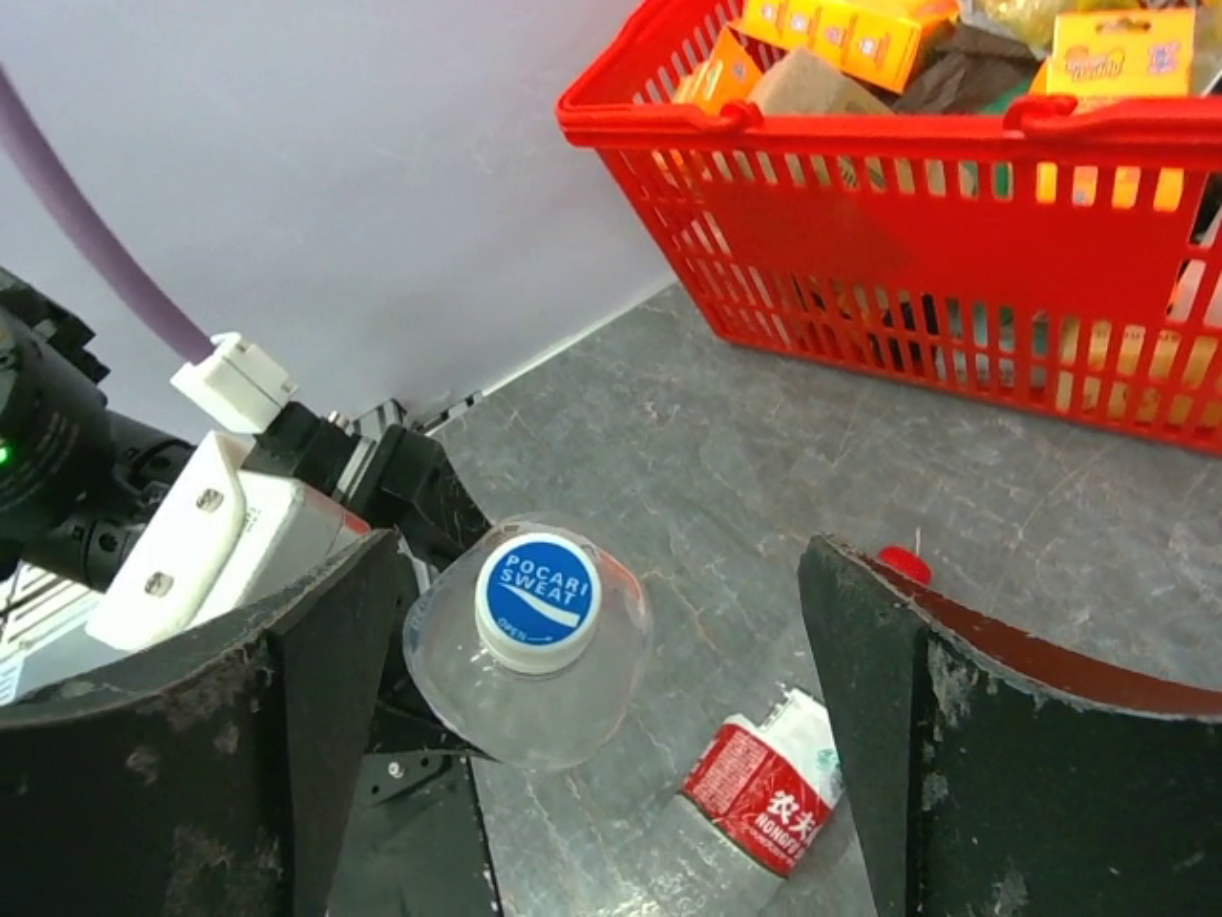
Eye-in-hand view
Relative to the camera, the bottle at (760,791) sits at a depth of thirty-seven centimetres.
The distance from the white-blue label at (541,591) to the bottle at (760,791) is twenty-five centimetres.
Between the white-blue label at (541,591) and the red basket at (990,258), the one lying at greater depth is the red basket.
